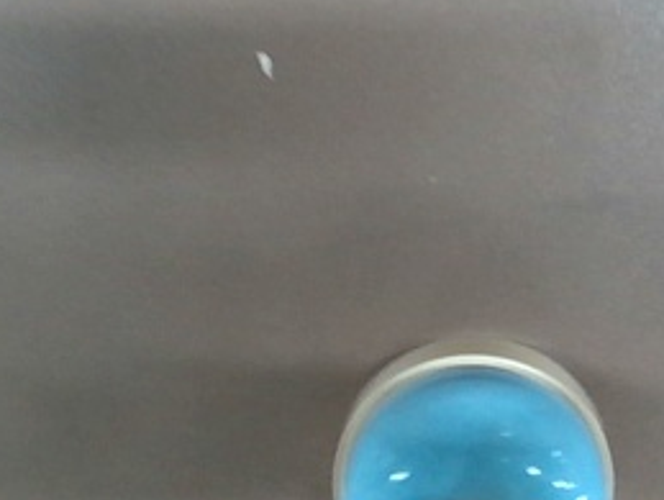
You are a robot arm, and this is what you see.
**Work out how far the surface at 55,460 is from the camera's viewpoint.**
0.252 m from the camera.

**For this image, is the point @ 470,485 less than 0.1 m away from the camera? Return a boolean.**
false

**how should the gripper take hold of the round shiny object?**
gently, by its rim

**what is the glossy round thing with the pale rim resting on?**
it's resting on a plain grey-brown surface.

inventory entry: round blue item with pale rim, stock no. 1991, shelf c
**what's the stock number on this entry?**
stock no. 1991

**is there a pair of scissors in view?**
no, there aren't any scissors in view.

